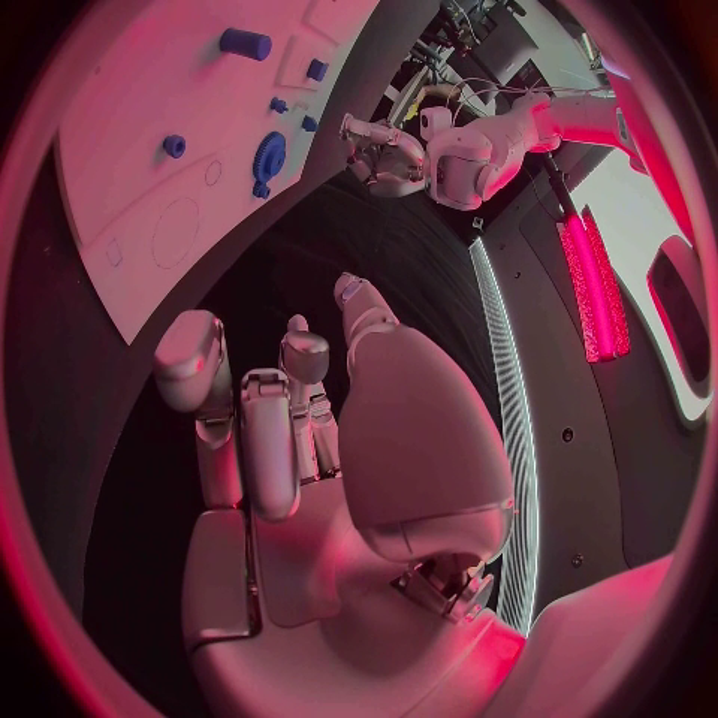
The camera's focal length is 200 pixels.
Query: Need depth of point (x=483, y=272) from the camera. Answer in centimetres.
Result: 200.9 cm
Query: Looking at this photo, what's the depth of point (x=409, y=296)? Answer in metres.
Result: 1.021 m
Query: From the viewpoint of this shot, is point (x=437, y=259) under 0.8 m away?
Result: No
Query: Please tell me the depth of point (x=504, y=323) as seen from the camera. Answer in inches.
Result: 59.0 in
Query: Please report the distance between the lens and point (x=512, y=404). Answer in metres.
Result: 1.174 m
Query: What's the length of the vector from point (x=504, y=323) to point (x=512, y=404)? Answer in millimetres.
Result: 641 mm
